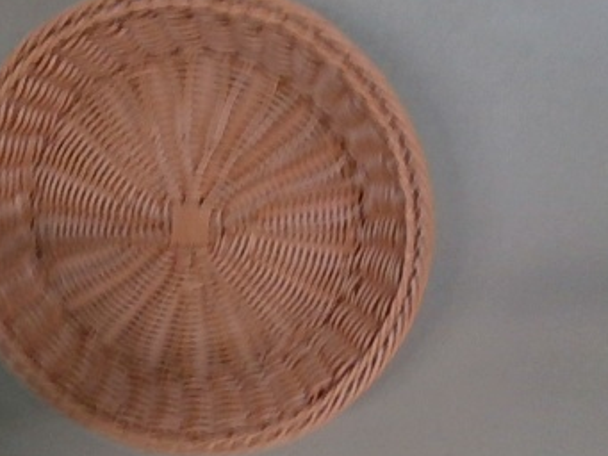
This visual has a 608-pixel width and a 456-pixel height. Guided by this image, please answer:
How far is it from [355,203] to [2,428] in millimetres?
312

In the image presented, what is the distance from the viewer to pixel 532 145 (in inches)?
18.35

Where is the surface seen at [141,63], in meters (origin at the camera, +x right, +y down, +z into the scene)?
(-0.102, -0.103, 0.434)

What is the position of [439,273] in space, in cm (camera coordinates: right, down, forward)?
(9.1, 3.2, 48.1)

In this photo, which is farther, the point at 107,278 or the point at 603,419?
the point at 603,419

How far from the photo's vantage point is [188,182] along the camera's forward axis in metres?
0.450

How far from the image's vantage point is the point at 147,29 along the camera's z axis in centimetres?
40.7

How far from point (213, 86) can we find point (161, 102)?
0.113 ft

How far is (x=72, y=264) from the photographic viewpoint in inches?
18.04

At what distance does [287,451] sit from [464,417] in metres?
0.130

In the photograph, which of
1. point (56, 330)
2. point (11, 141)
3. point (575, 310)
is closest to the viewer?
point (11, 141)

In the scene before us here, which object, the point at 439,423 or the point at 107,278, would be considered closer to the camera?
the point at 107,278

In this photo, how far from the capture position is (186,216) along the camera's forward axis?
45.4 cm

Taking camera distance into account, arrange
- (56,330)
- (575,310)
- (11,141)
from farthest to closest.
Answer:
(575,310), (56,330), (11,141)

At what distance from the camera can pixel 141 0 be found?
0.387 m

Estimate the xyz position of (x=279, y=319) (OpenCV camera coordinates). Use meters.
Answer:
(-0.018, 0.063, 0.469)

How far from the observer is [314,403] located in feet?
1.445

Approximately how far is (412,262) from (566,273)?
128 millimetres

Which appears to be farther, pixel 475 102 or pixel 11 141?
pixel 475 102

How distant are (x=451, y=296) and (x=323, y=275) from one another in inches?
3.60

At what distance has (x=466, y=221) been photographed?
1.556 feet

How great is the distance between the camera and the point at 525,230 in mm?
477
